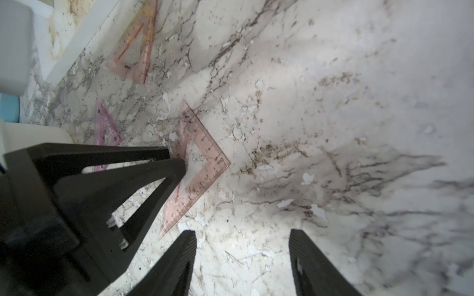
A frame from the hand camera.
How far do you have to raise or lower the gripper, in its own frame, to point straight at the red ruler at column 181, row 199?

down by 2.3 cm

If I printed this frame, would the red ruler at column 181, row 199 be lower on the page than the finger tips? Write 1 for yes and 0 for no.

0

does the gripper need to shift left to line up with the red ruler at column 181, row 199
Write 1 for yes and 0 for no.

1

